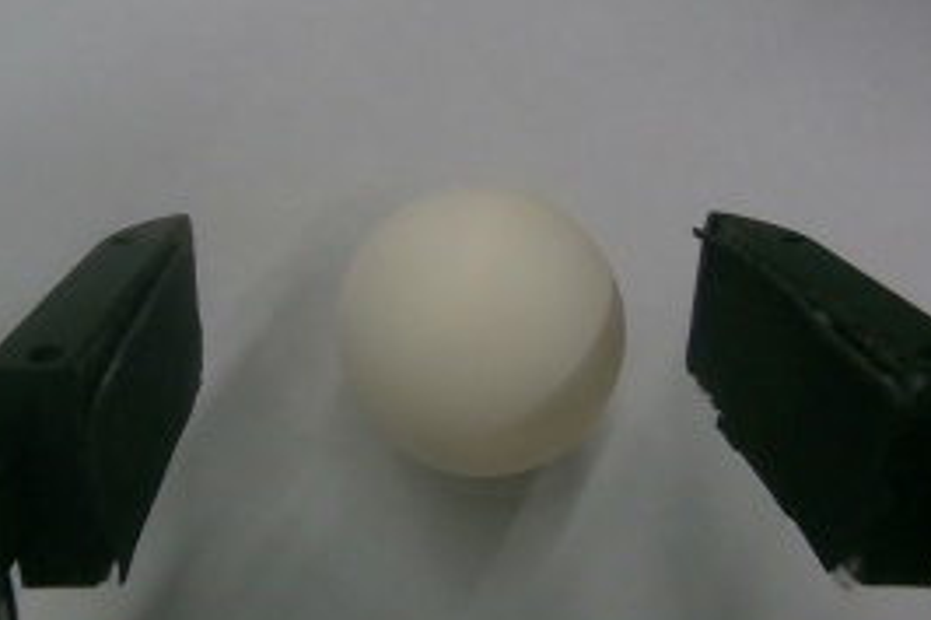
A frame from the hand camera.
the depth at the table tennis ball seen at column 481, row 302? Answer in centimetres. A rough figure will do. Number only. 9
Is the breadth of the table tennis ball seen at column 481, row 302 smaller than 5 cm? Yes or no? Yes
